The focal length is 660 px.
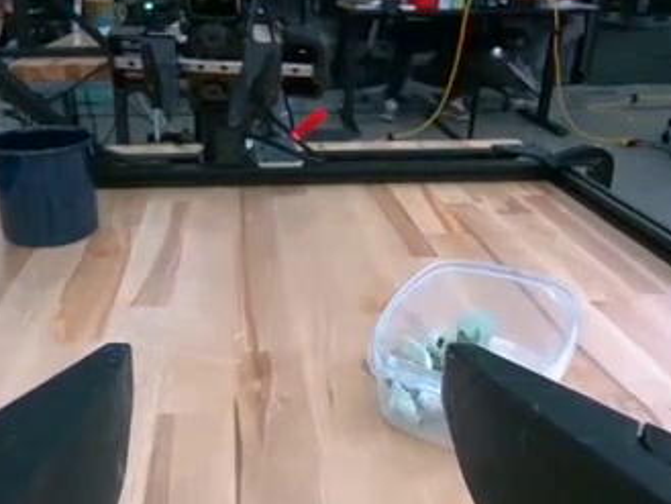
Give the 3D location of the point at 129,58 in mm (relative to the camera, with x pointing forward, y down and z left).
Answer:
(565, -170, 181)

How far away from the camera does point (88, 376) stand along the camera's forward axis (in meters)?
0.086

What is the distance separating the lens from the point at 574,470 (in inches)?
3.07

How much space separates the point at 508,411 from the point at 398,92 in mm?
3918

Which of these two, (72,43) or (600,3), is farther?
(600,3)

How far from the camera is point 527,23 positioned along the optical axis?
12.809 feet

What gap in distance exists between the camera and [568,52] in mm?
4286

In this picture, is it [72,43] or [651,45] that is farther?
[651,45]

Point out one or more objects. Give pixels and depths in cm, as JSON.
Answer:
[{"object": "table", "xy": [241, 331], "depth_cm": 45.5}, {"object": "black mug-like cup", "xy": [43, 186], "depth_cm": 54.8}]

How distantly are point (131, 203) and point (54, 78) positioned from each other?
1043 millimetres

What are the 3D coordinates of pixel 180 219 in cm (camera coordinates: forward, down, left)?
(64.2, -3.2, 15.4)

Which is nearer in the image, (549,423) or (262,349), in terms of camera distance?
(549,423)

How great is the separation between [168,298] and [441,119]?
3.578 m

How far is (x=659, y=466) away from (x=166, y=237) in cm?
56.0

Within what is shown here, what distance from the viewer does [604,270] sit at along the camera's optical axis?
57.7 cm

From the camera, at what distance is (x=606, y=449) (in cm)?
7.4

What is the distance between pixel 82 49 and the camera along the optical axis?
165.6 cm

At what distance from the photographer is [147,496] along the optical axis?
307 mm
